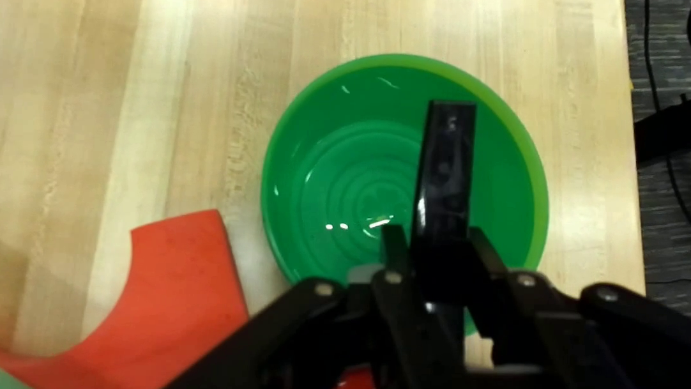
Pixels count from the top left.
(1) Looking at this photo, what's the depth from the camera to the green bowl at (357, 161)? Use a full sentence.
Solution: The green bowl at (357, 161) is at a depth of 235 mm.
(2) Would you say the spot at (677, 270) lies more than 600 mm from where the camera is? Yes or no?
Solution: yes
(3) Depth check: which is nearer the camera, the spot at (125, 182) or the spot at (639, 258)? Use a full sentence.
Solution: In the depth comparison of the spot at (125, 182) and the spot at (639, 258), the closer one is the spot at (125, 182).
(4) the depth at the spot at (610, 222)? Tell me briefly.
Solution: The spot at (610, 222) is at a depth of 266 mm.
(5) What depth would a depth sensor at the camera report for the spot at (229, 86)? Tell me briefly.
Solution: The camera depth at the spot at (229, 86) is 246 mm.
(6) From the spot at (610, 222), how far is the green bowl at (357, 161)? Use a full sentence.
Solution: The estimated distance from the green bowl at (357, 161) to the spot at (610, 222) is 152 mm.
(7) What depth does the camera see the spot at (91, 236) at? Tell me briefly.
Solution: The camera depth at the spot at (91, 236) is 219 mm.
